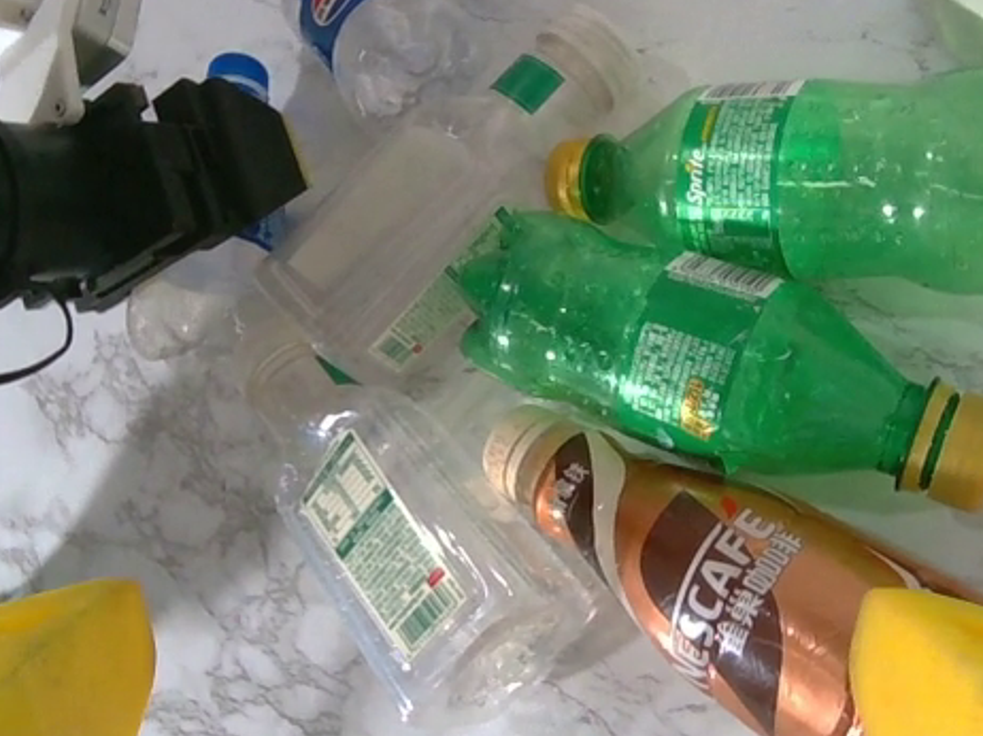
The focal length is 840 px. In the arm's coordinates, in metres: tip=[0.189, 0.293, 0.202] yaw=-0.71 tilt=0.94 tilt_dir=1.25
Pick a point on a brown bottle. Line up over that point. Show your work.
Brown bottle: at (745, 586)
Spot straight below the gripper: (755, 651)
Error right in the image ≈ 0.000 m
Error up in the image ≈ 0.016 m
Image right, in the arm's axes = (cos(yaw), sin(yaw)) = (cos(-0.71), sin(-0.71)) = (0.758, -0.652)
Image up, in the arm's axes = (-sin(yaw), cos(yaw)) = (0.652, 0.758)
Move = error right × image right + error up × image up = 0.000 × (0.758, -0.652) + 0.016 × (0.652, 0.758) = (0.010, 0.012) m
Goal = tip + move = (0.189, 0.293) + (0.010, 0.012) = (0.199, 0.305) m
Length of the move = √(0.010² + 0.012²) = 0.016 m
Lined up before the move (within 0.02 m)? 0.016 < 0.02, so yes
